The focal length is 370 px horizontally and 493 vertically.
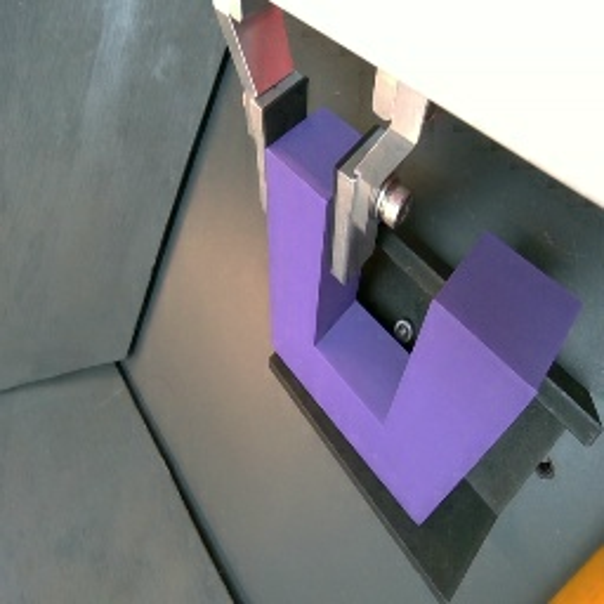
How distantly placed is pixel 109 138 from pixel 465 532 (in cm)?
30.3

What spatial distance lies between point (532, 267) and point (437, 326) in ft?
0.106

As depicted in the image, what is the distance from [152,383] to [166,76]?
19.6 cm

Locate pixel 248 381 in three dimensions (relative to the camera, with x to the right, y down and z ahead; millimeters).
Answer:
(-34, 43, 268)

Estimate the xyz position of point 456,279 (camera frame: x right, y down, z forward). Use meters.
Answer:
(0.047, -0.005, 0.106)

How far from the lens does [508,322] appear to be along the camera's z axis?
10.0 centimetres

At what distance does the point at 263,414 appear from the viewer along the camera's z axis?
261 millimetres

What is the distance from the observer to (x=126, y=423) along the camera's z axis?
33.4cm

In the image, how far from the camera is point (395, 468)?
6.44 inches

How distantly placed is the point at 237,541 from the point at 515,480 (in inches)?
7.77

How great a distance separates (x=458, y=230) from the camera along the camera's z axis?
185mm

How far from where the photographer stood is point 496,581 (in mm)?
177

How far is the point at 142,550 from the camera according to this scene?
288 mm

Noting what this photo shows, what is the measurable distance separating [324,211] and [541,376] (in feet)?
0.228

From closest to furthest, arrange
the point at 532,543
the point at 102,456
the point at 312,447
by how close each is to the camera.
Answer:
the point at 532,543 < the point at 312,447 < the point at 102,456

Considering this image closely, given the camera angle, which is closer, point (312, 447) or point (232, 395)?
point (312, 447)

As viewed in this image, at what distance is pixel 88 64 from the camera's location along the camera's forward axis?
26.4 centimetres

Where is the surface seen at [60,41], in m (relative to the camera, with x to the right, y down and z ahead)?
(-0.167, -0.139, 0.259)

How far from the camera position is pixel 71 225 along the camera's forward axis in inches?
11.88

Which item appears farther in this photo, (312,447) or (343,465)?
(312,447)

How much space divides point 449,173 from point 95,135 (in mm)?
254

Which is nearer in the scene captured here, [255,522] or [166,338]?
[255,522]

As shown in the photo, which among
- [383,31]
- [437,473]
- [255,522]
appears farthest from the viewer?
[255,522]
